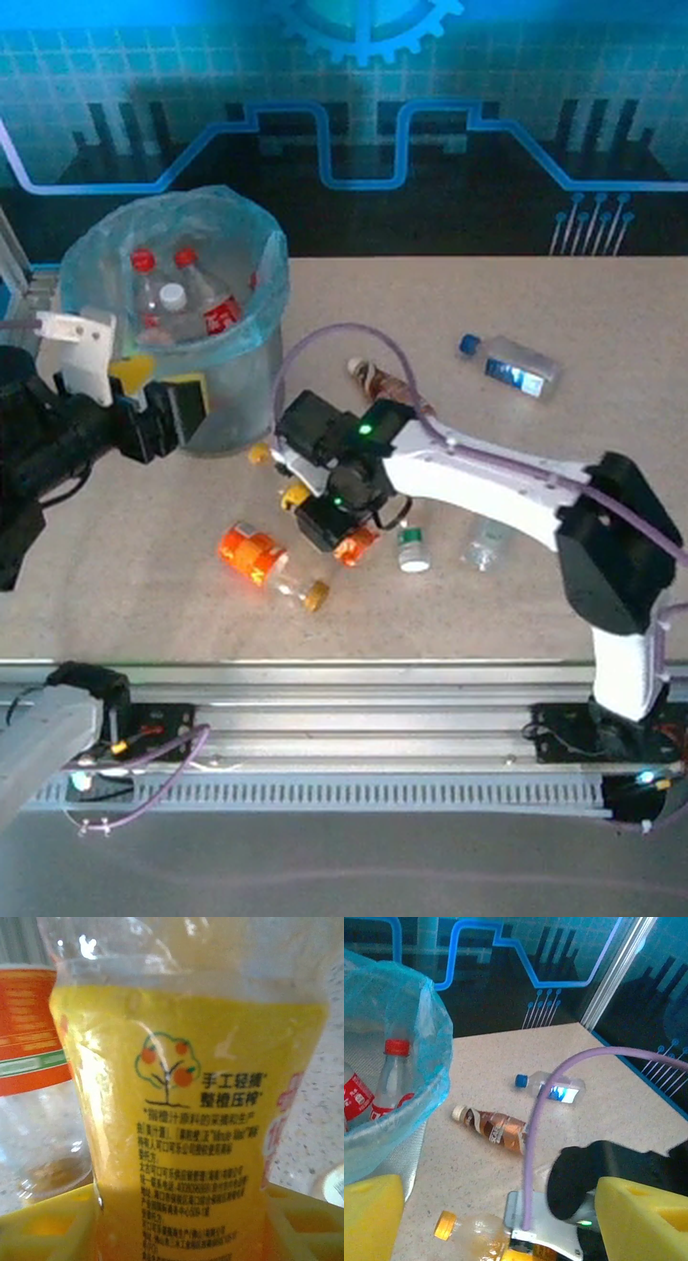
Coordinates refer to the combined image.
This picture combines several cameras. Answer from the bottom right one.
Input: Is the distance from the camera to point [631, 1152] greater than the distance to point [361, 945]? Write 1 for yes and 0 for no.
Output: 0
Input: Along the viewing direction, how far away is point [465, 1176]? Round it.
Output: About 48 cm
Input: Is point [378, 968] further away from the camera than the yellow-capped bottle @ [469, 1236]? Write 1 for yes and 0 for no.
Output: 0
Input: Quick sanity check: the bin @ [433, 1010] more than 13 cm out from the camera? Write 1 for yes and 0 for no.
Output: 1
